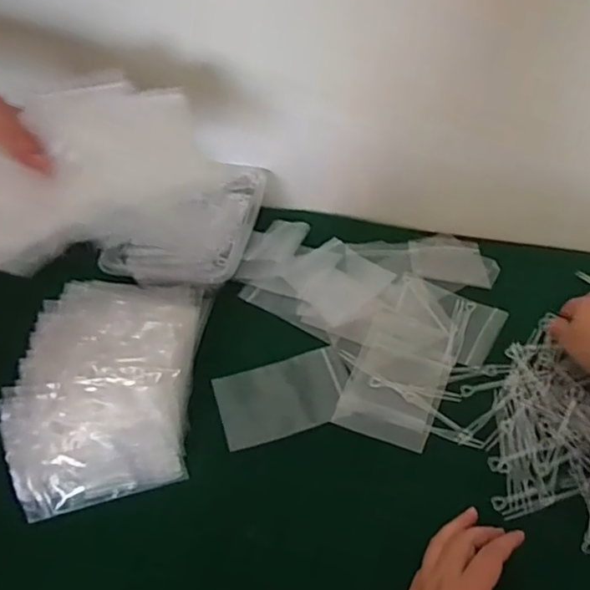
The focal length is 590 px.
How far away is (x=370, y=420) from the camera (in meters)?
0.509

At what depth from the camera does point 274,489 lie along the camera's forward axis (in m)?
0.500

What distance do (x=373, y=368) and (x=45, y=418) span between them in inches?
10.75

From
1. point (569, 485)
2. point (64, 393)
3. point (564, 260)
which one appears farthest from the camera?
point (564, 260)

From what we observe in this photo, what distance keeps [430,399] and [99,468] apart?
0.284 metres

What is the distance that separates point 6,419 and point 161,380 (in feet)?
0.386

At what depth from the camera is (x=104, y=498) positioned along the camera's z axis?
0.497m

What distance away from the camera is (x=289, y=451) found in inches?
20.04

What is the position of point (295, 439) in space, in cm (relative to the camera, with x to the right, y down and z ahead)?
(0.2, 12.7, 51.1)

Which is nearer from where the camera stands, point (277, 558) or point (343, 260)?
point (277, 558)

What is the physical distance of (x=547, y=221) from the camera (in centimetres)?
66.7

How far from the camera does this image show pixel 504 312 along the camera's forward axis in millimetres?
583

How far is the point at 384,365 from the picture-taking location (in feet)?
1.824

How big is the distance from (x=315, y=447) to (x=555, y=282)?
12.51 inches

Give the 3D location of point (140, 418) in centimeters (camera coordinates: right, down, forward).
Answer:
(-12.1, 10.3, 50.2)

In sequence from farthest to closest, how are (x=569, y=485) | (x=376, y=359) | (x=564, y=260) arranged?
1. (x=564, y=260)
2. (x=376, y=359)
3. (x=569, y=485)

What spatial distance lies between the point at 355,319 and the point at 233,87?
0.267 metres

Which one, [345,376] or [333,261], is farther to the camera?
[333,261]

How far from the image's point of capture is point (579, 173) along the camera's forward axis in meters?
0.662

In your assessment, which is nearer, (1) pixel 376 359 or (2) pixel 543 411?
(2) pixel 543 411

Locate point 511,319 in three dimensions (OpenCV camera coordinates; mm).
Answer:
(221, 25, 577)

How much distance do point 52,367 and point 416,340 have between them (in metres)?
0.316

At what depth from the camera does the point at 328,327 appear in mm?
586
